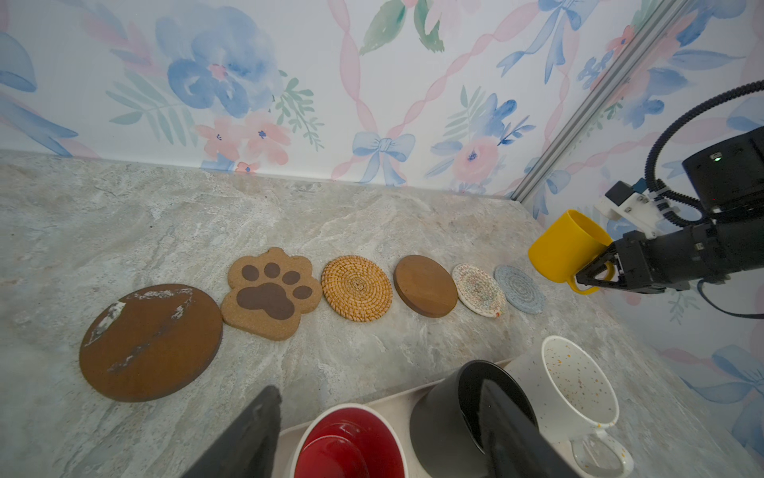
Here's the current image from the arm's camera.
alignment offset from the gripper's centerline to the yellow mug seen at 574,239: 298 millimeters to the right; 83 millimeters down
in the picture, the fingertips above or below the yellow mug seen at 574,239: below
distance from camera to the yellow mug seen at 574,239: 395 millimeters
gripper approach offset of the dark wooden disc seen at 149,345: 126 millimeters
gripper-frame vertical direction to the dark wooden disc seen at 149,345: down
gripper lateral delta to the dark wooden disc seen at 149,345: 210 millimeters to the left
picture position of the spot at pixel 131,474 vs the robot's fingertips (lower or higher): lower
